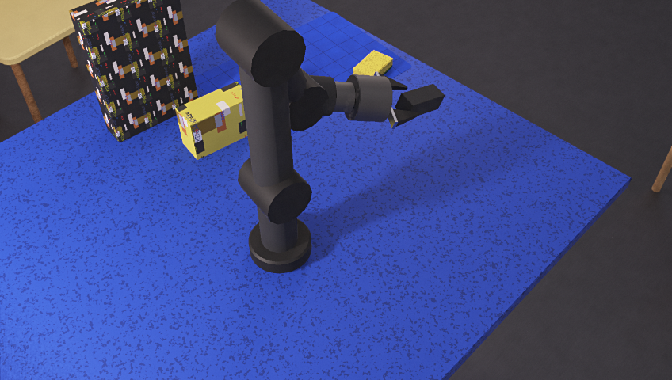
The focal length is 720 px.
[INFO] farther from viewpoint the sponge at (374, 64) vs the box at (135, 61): sponge
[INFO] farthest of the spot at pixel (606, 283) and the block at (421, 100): spot at pixel (606, 283)
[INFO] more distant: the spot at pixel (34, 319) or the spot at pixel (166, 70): spot at pixel (166, 70)
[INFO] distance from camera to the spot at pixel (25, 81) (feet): 7.7
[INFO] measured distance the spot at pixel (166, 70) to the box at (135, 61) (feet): 0.3
